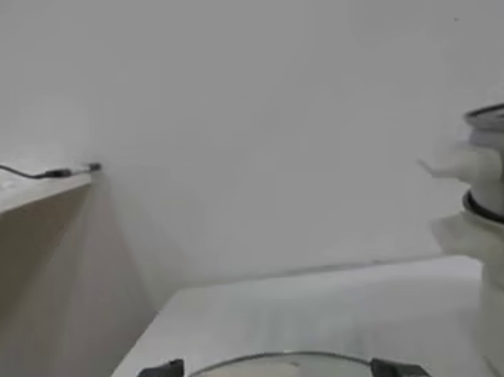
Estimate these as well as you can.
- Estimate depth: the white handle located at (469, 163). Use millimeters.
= 333
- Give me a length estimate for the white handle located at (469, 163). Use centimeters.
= 4.8
